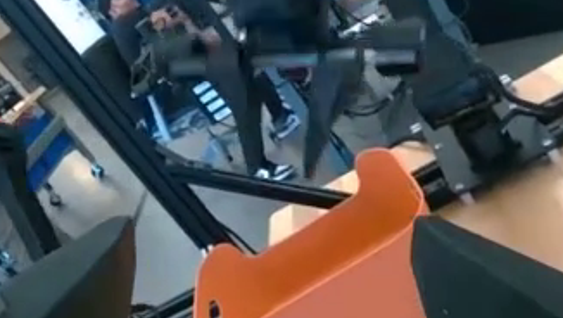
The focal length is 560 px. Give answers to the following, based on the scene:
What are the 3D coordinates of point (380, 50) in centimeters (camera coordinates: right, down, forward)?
(6.7, -7.4, 38.7)

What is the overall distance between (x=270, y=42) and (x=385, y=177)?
322 millimetres

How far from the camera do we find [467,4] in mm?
2612

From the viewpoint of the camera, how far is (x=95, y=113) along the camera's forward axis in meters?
0.649

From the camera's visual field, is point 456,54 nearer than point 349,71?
No

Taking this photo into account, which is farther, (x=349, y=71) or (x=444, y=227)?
(x=349, y=71)

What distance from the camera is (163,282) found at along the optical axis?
2820 millimetres

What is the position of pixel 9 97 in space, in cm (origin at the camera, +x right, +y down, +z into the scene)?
(-219.8, -49.5, 431.3)

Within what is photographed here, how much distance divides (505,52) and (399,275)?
7.601 ft

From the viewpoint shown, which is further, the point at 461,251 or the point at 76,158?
the point at 76,158

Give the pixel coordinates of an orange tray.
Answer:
(320, 263)

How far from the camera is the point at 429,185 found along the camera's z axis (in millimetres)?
708

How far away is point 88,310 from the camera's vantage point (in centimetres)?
7.5

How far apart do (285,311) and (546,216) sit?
0.285m

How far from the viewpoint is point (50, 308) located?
0.214 feet

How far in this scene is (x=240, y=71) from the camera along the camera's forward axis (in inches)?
14.36

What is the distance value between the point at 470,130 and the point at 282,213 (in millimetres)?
337

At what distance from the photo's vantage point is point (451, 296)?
3.71 inches
